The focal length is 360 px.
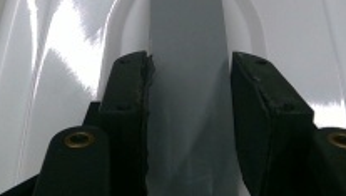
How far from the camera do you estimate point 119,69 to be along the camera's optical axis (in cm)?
9.7

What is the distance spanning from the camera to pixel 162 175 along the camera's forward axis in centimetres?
9.7

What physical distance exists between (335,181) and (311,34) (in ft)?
0.391

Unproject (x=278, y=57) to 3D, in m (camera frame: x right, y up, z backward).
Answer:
(0.048, 0.018, -0.165)

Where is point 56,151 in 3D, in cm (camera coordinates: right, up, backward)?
(-2.2, -1.0, -6.9)

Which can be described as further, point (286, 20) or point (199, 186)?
point (286, 20)

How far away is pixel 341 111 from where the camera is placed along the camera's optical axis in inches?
5.75

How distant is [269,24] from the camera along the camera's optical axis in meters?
0.171

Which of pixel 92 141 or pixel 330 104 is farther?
pixel 330 104

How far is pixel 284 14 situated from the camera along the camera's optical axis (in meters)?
0.173

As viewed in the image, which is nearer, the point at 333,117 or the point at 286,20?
the point at 333,117

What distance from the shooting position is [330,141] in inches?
2.92

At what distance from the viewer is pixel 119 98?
83mm

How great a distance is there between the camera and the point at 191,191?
9.6 cm

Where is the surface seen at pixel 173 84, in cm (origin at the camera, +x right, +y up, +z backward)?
(0.0, 0.4, -11.5)

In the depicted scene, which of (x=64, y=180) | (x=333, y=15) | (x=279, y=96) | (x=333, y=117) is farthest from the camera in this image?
(x=333, y=15)

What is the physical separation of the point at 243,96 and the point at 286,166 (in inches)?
0.85

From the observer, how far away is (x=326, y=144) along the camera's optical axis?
0.073 m

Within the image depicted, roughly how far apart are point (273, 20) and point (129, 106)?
0.376ft

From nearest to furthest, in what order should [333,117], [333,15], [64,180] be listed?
[64,180] < [333,117] < [333,15]

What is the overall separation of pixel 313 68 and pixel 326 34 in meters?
0.019

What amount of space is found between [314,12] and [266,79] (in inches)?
3.92

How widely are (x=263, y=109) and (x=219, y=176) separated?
25 mm
